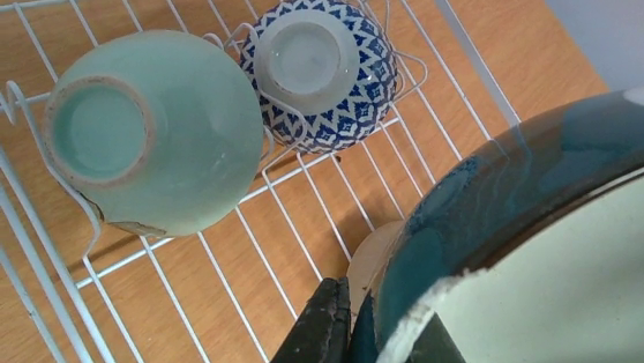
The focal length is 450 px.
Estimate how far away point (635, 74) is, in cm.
68.0
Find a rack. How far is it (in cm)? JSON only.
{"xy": [67, 278], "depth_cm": 23.5}
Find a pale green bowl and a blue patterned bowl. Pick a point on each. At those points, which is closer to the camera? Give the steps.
Pale green bowl: at (155, 133), depth ≈ 20.5 cm
Blue patterned bowl: at (319, 66), depth ≈ 28.4 cm
Depths: 20.5 < 28.4
Closer to the camera: pale green bowl
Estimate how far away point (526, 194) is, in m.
0.07
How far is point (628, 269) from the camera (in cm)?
11.6
